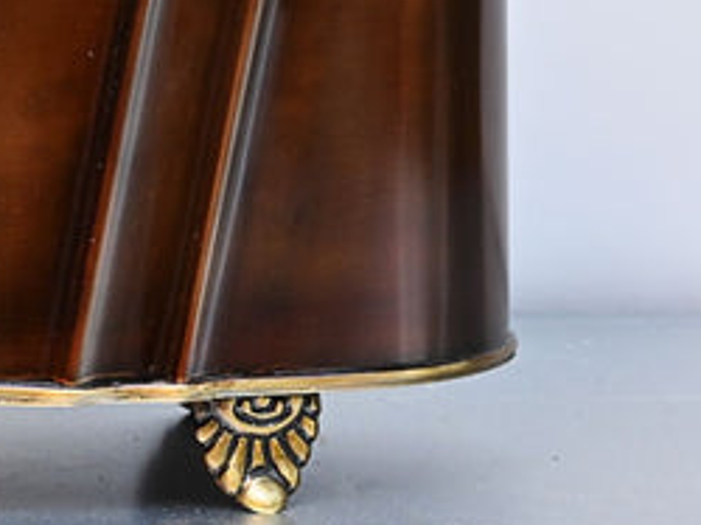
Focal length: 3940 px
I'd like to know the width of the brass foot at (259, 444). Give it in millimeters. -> 36 millimeters
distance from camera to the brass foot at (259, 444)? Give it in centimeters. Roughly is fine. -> 108 centimeters
